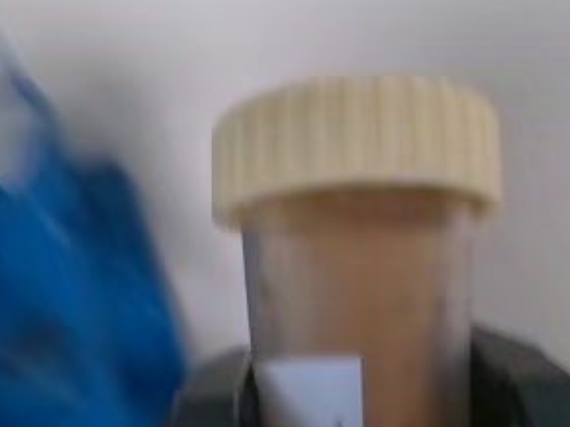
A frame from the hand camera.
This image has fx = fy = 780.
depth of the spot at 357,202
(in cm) 7.8 centimeters
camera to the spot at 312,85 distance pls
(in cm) 7.7 centimeters
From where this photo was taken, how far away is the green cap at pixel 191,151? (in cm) The camera can't see the green cap from here.
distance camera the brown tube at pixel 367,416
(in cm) 7.5 centimeters
